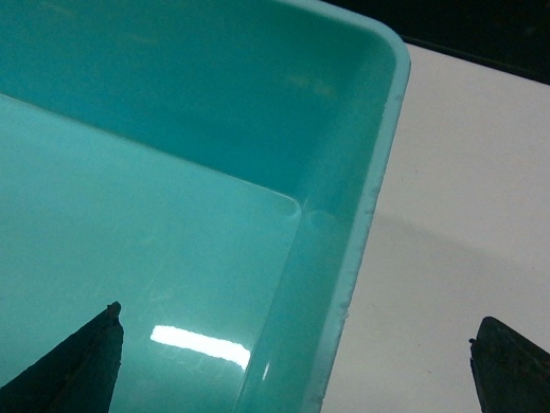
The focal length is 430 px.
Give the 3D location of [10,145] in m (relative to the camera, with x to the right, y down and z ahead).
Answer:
(-0.132, -0.030, 0.207)

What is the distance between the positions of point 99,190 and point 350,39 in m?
0.14

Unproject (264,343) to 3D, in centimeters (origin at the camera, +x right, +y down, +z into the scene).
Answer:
(-0.5, 5.9, 18.0)

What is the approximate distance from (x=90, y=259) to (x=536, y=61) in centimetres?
62.7

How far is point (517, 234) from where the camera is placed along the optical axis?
22.8cm

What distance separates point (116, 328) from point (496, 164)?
22.8 cm

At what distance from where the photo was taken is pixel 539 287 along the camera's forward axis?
217 millimetres

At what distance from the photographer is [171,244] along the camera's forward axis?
7.73 inches

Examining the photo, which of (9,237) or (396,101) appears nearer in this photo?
(396,101)

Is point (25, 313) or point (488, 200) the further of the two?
point (488, 200)

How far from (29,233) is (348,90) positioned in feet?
0.50

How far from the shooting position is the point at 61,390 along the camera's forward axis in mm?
71

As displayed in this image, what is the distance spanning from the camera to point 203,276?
7.59 inches

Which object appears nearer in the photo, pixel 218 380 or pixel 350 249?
pixel 350 249

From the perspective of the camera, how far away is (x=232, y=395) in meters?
0.17

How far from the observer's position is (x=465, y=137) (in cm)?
25.2

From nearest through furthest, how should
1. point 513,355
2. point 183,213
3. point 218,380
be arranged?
point 513,355
point 218,380
point 183,213

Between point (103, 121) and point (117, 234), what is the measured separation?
5.9 cm

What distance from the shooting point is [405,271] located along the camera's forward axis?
0.689 ft

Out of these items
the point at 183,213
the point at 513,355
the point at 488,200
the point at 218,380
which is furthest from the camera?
the point at 488,200

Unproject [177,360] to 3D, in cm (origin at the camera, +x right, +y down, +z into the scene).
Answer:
(-4.2, 6.6, 17.6)

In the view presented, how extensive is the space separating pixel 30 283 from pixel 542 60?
65.4cm

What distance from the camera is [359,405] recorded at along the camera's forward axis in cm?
18.0
